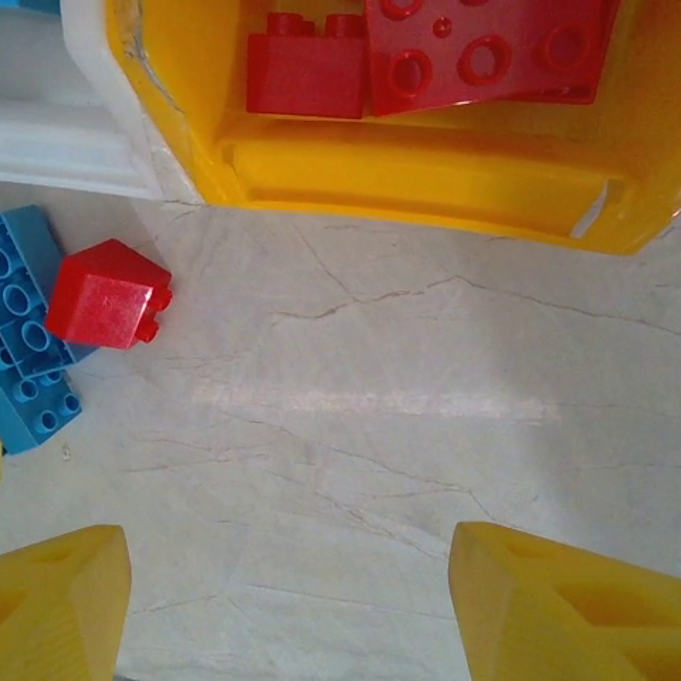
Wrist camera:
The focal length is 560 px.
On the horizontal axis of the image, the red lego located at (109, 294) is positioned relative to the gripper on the left.
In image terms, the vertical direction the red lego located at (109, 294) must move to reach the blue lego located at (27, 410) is down.
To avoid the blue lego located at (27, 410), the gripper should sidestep right.
